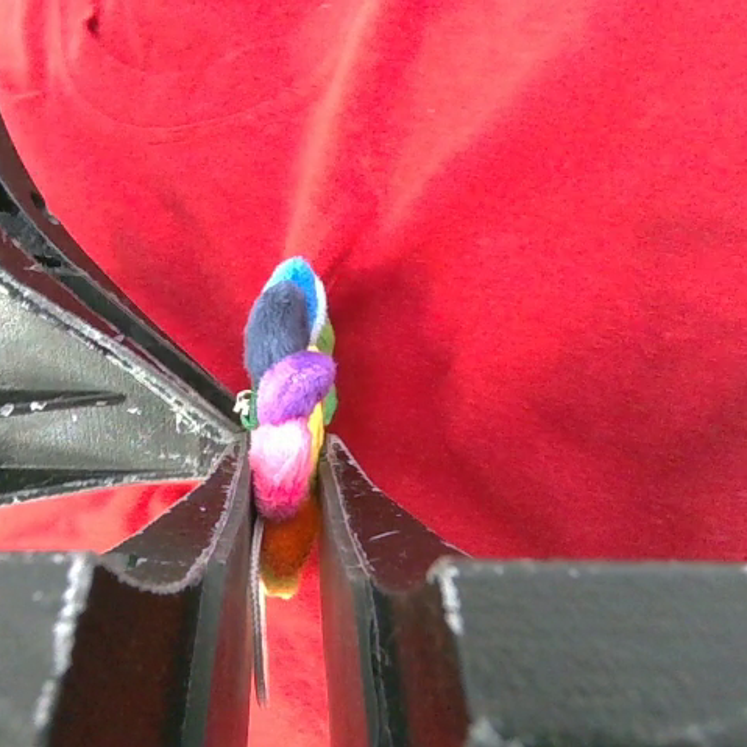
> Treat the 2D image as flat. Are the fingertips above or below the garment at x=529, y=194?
The fingertips appear below the garment at x=529, y=194 in the 2D image.
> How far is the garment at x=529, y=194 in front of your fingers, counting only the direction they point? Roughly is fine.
Around 3 centimetres to go.
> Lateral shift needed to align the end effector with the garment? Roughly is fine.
Looks like 5 centimetres right.
